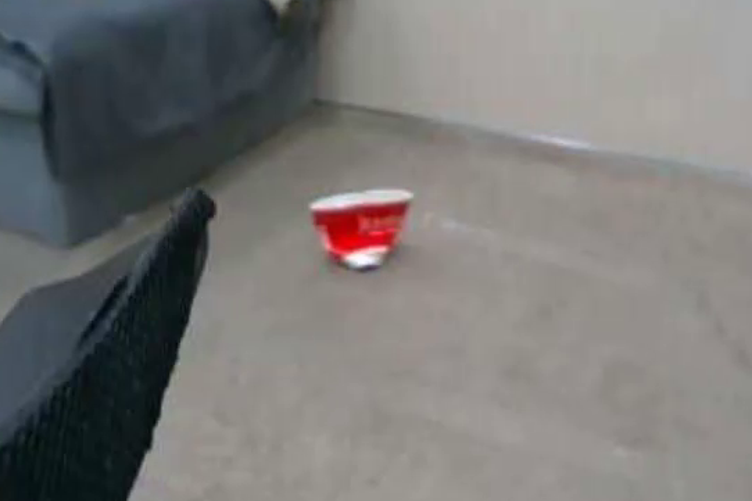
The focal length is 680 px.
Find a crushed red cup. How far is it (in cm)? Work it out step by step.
Pixel: (361, 224)
Edge pixels: (320, 236), (402, 225)
Apparent span = sqrt((402 - 320)^2 + (236 - 225)^2) = 83 px
Real span: about 13.0 cm
Distance from the camera = focal length * real span / apparent span = 680 * 13.0 / 83 = 106.5 cm
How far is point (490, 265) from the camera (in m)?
1.09
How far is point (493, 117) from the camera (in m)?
1.58
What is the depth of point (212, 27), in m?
1.25
